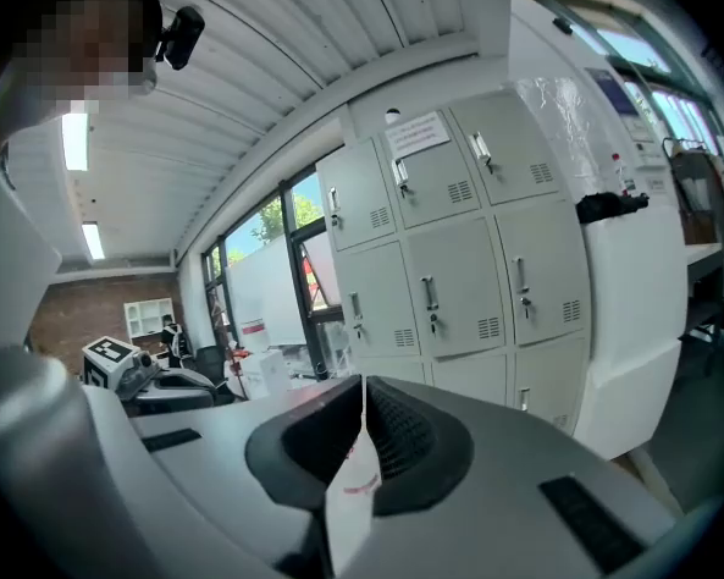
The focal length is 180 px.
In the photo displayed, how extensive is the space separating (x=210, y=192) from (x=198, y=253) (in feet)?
5.526

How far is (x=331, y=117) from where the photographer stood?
3.965ft

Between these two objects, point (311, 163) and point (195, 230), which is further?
point (195, 230)

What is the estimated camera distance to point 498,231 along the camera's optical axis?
50.2cm

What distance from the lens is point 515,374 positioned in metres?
0.512

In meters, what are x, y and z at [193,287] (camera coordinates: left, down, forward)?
(3.260, -0.010, 2.822)

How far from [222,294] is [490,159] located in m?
3.770

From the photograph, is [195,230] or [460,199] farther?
[195,230]

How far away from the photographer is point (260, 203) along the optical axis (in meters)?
2.118

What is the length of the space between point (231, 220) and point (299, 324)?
6.370ft

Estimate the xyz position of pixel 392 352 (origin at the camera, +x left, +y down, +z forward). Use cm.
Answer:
(-12.1, 25.1, 70.7)

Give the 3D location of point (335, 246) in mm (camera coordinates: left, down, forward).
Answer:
(116, -186, 771)

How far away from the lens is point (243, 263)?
7.849 feet

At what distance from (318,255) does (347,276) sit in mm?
1171

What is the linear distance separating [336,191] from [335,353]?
156.6cm

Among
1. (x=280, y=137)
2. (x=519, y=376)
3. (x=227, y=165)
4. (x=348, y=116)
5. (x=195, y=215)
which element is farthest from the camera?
(x=195, y=215)

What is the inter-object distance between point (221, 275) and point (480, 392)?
359.8cm

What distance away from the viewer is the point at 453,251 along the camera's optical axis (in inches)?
22.46

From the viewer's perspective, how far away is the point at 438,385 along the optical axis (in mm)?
637

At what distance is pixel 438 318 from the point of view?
23.94 inches

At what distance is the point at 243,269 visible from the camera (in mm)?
2397

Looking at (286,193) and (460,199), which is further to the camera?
(286,193)

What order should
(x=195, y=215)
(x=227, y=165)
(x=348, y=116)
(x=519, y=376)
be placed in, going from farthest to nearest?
(x=195, y=215)
(x=227, y=165)
(x=348, y=116)
(x=519, y=376)
